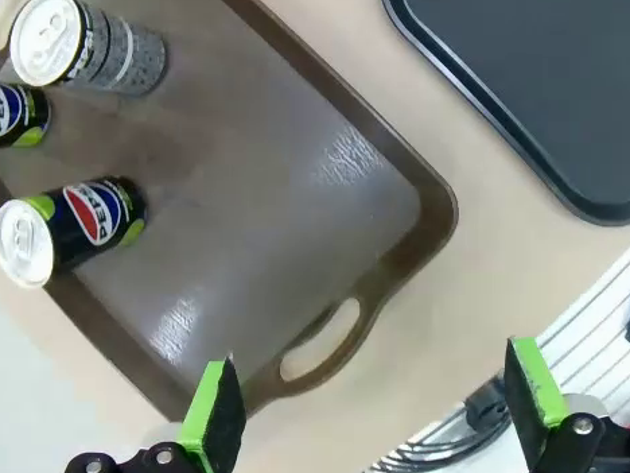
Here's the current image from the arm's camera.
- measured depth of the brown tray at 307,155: 33.3 centimetres
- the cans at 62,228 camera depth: 25.5 centimetres
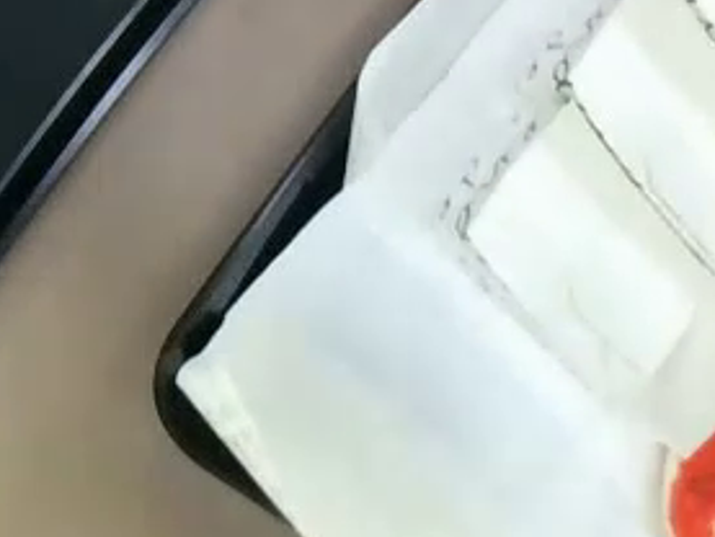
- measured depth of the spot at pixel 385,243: 24.8 centimetres
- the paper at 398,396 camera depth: 24.7 centimetres
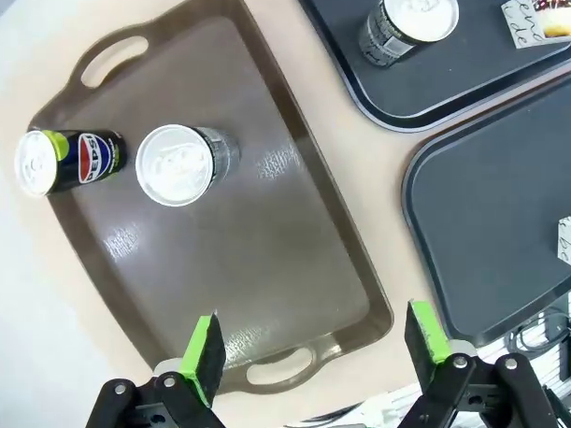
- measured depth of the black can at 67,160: 22.1 centimetres
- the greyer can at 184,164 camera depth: 20.4 centimetres
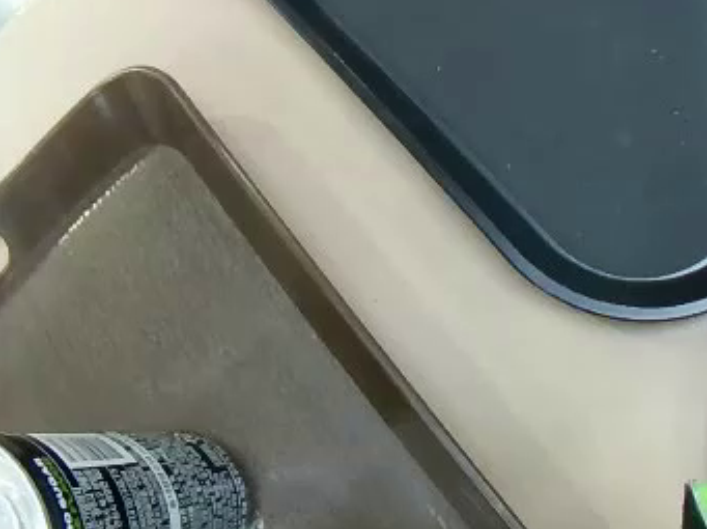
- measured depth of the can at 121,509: 17.1 centimetres
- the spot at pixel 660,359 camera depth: 22.7 centimetres
